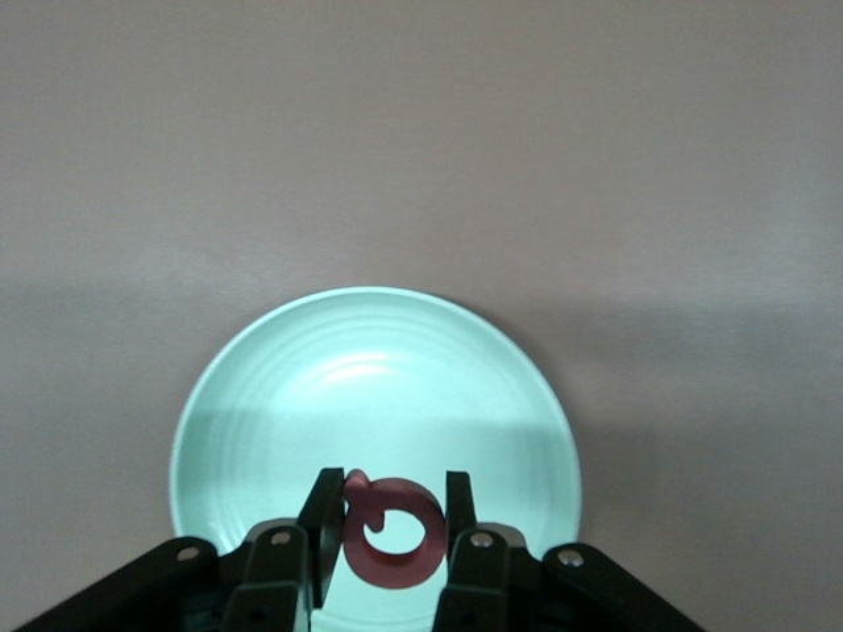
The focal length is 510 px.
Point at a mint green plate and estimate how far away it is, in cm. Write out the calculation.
Position in the image: (378, 381)
Opposite edges: (181, 420), (567, 421)
Size in pixels = sqrt((567 - 181)**2 + (421 - 420)**2) = 386 px
Physical size ~ 18.7 cm
Distance from the camera = focal length * physical size / size in pixels = 510 * 18.7 / 386 = 24.7 cm
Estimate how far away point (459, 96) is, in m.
0.267
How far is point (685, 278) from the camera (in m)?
0.263
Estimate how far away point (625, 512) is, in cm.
26.7
